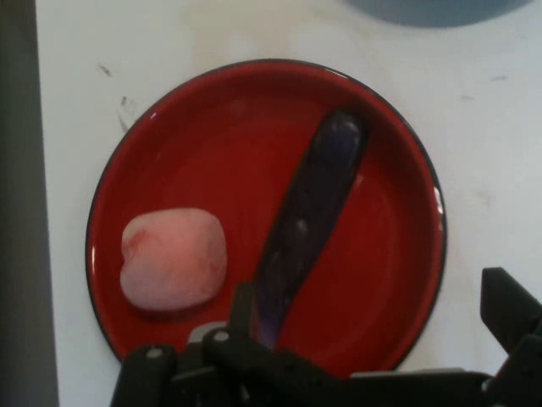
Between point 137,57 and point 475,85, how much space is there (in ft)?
0.861

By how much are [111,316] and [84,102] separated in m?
0.183

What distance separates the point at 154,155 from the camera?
1.238ft

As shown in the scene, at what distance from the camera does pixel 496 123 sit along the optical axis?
35.3cm

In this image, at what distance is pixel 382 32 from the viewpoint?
386 mm

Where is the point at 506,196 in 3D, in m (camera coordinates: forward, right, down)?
(0.340, 0.155, -0.004)

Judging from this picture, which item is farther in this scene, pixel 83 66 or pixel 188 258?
pixel 83 66

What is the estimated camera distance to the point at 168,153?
38.0 centimetres

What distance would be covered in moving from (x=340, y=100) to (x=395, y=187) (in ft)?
0.239

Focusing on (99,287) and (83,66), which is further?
(83,66)

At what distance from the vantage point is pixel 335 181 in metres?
0.324

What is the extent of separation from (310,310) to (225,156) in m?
0.128

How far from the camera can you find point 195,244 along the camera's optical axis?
31.6 cm

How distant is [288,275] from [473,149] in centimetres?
15.4

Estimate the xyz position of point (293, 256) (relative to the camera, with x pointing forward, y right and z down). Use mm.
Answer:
(323, 14, 34)

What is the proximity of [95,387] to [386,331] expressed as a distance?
0.207 meters

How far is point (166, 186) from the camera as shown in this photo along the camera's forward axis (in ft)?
1.248

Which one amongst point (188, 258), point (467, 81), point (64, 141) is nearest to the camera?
point (188, 258)

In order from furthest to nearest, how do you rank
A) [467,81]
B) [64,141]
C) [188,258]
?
[64,141], [467,81], [188,258]

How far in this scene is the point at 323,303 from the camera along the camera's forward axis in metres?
0.346

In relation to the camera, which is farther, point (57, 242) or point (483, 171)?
point (57, 242)

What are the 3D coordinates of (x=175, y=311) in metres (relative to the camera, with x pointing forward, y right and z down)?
(0.358, -0.067, 0.076)

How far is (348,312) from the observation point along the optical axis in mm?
341
